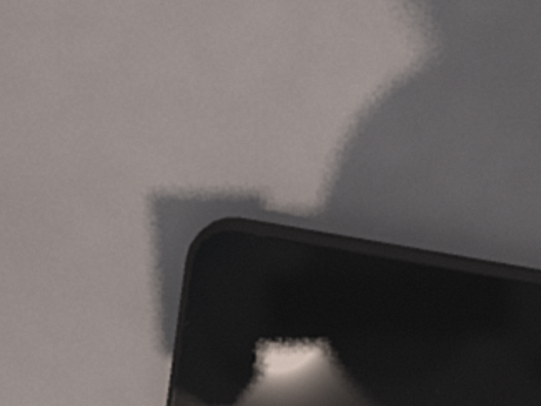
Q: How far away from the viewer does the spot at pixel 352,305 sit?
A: About 19.9 centimeters
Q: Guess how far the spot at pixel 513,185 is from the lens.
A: About 19.8 centimeters
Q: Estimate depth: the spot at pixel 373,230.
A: About 20.3 centimeters
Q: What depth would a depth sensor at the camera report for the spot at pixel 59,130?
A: About 20.8 centimeters
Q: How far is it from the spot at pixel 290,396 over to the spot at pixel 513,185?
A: About 6.8 centimeters
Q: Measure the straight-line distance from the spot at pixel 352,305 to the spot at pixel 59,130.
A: About 7.4 centimeters
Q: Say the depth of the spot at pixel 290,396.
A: About 20.4 centimeters
